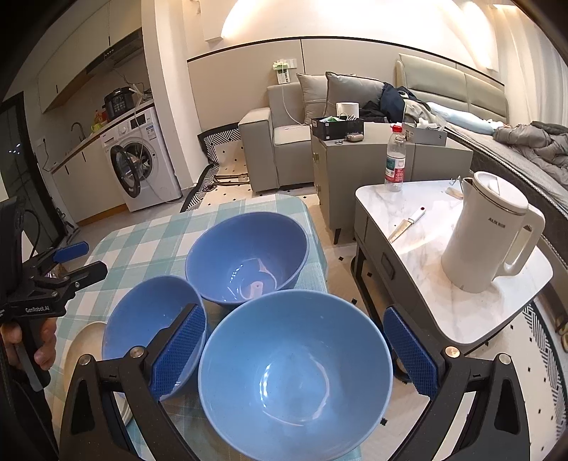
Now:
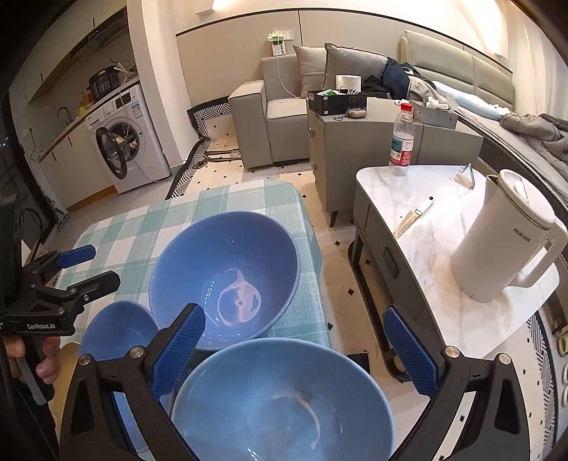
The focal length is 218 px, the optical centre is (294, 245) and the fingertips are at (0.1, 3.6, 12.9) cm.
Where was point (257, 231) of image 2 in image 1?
[274, 228]
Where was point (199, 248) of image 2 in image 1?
[222, 244]
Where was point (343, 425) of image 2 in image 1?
[350, 381]
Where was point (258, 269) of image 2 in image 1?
[273, 259]
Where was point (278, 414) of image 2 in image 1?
[290, 370]
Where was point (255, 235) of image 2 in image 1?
[272, 232]
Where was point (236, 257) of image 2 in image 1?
[254, 252]
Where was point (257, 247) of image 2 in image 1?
[274, 240]
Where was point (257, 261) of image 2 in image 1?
[272, 253]
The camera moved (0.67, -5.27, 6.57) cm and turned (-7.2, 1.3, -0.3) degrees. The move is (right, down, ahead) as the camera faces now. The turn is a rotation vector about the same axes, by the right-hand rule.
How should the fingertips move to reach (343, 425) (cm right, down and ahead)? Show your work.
Same point in image 1: (350, 381)
Lens distortion: too large to triangulate
Estimated depth ≈ 14.0 cm
Right of the camera ≈ 4.4 cm
Down from the camera ≈ 16.0 cm
From the fingertips = (right, down, depth) - fingertips = (4.4, 16.0, 14.0) - (0.1, 3.6, 12.9) = (4.3, 12.4, 1.1) cm
Between the fingers? no
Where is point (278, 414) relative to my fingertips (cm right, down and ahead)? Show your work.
Same point in image 1: (290, 370)
Lens distortion: too large to triangulate
Estimated depth ≈ 16.4 cm
Right of the camera ≈ -1.5 cm
Down from the camera ≈ 16.5 cm
From the fingertips = (right, down, depth) - fingertips = (-1.5, 16.5, 16.4) - (0.1, 3.6, 12.9) = (-1.6, 12.9, 3.5) cm
Between the fingers? no
